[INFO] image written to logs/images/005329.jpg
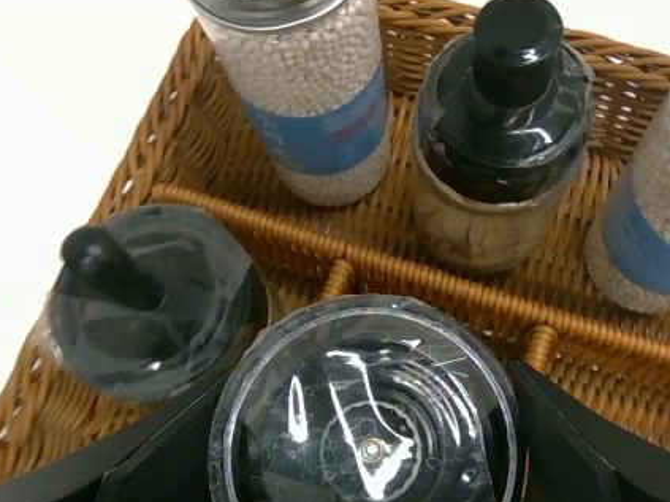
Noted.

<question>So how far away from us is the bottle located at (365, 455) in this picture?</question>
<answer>114mm.</answer>
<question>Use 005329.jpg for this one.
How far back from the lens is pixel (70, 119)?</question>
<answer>364mm.</answer>
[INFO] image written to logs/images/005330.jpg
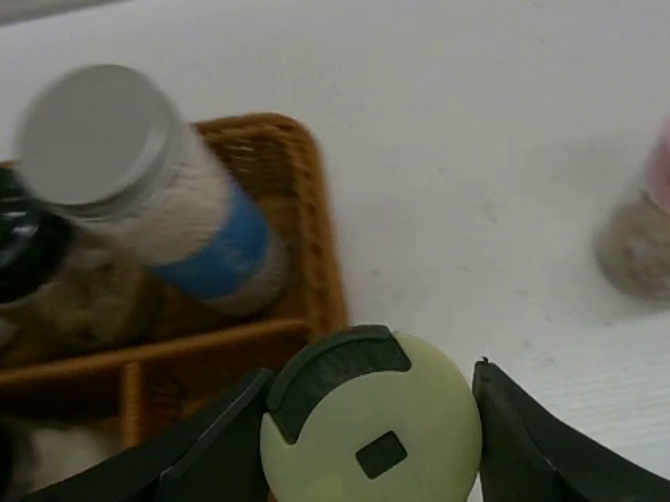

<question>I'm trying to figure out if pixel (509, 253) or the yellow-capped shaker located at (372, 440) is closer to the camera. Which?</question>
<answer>The yellow-capped shaker located at (372, 440).</answer>
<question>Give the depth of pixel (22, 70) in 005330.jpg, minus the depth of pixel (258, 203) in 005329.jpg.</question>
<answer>169mm.</answer>
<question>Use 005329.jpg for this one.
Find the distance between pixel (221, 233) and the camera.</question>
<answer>196mm.</answer>
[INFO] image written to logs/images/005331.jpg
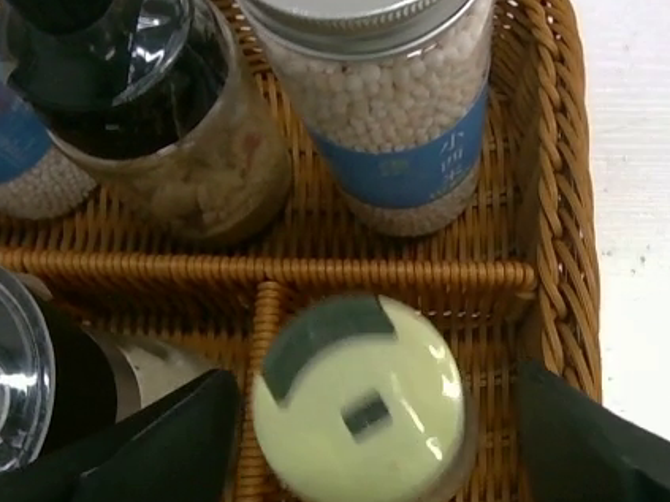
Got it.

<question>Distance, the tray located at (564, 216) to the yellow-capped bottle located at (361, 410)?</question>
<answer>105mm.</answer>
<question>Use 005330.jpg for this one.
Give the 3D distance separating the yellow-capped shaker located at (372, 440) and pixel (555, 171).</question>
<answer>290mm.</answer>
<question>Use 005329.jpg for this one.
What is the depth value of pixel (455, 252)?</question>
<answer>272mm.</answer>
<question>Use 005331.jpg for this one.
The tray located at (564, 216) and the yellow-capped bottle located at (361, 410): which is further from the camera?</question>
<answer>The tray.</answer>
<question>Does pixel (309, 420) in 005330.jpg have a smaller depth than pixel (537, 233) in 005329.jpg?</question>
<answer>Yes.</answer>
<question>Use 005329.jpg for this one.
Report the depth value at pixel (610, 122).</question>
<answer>289mm.</answer>
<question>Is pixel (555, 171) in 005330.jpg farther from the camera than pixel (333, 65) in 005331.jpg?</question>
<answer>Yes.</answer>
